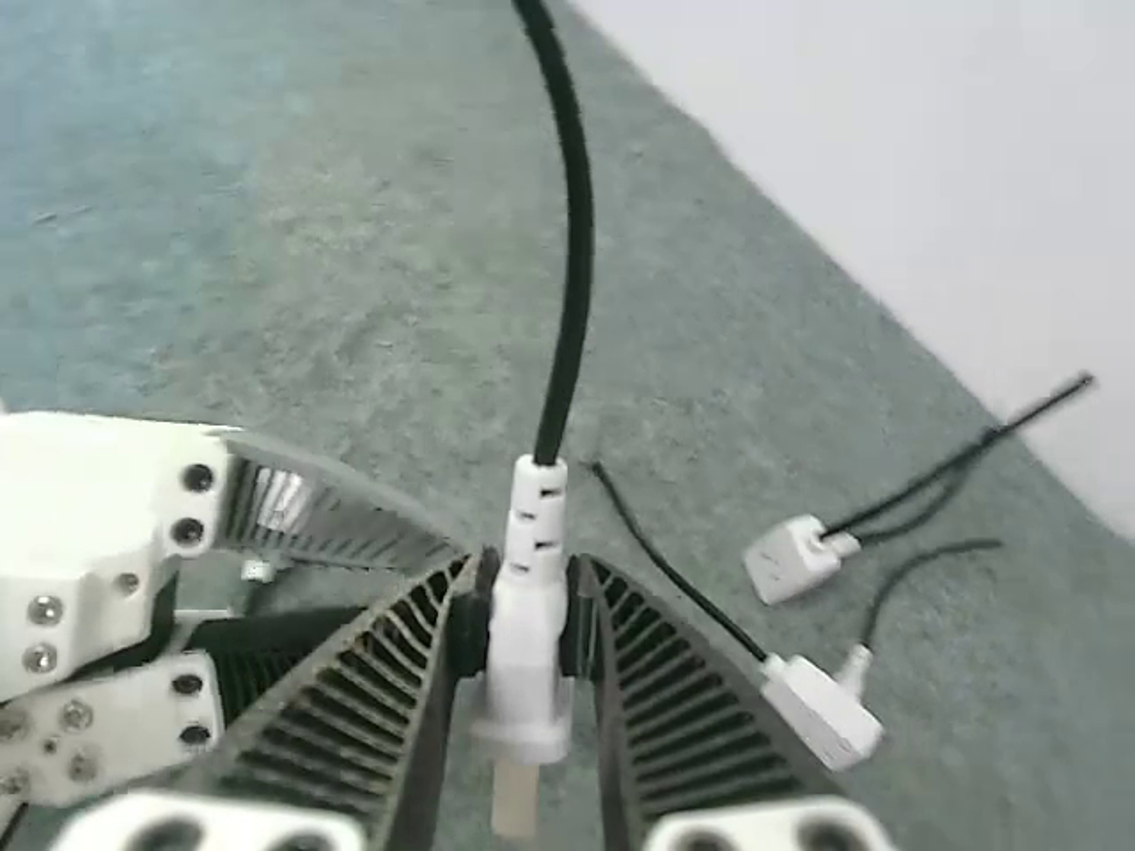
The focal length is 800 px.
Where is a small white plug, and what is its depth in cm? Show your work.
Location: (790, 559)
Edge pixels: (784, 522), (816, 585)
Size in the image = √((816 − 784)² + (585 − 522)²) = 71 px
Physical size ≈ 3.3 cm
Distance = focal length × physical size ÷ size in the image = 800 × 3.3 ÷ 71 = 37.2 cm
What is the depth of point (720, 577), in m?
0.415
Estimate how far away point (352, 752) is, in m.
0.081
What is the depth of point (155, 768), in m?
0.152
